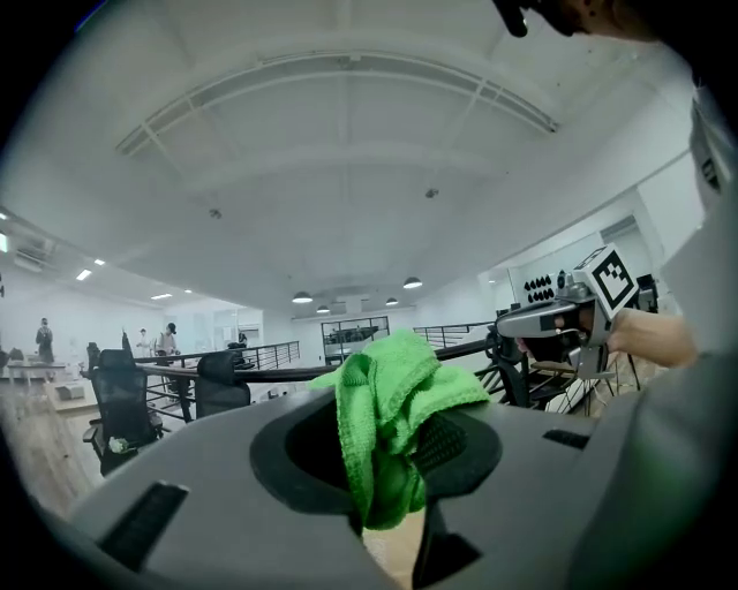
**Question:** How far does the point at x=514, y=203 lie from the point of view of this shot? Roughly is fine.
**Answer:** About 2.5 m from the camera.

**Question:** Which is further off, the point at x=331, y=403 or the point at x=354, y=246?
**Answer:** The point at x=354, y=246, I'd say.

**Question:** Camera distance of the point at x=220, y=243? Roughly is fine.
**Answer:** 2.6 m, roughly.

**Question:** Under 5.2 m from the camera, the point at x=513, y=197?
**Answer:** yes

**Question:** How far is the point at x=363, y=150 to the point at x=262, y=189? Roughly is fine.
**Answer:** About 1.7 m.

